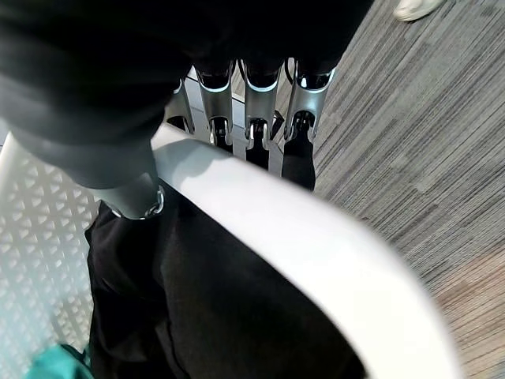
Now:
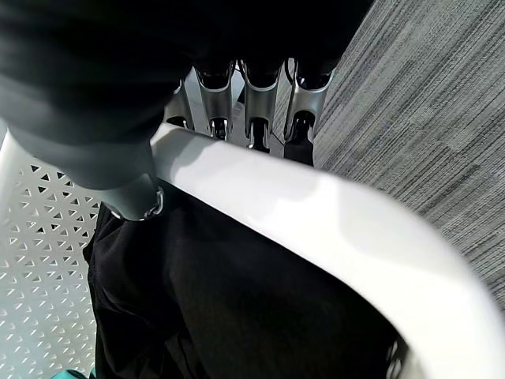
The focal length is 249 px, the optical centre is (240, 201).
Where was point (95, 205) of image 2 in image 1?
hidden
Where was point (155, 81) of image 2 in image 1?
on the gripper
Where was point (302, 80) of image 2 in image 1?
on the gripper
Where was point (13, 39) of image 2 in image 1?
on the gripper
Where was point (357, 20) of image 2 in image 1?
on the gripper
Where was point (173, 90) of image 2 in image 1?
on the gripper
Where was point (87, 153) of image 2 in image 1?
on the gripper
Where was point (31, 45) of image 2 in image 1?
on the gripper
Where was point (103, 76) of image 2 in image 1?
on the gripper
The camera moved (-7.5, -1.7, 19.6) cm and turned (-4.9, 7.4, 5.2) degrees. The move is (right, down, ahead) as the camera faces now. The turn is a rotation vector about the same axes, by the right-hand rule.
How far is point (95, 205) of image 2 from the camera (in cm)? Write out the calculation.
Same point in image 1: hidden, so can't triangulate
Estimated depth ≈ 21.9 cm
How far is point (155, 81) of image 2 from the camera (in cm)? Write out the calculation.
Same point in image 1: it moves with the camera, so can't triangulate
Estimated depth ≈ 5.4 cm
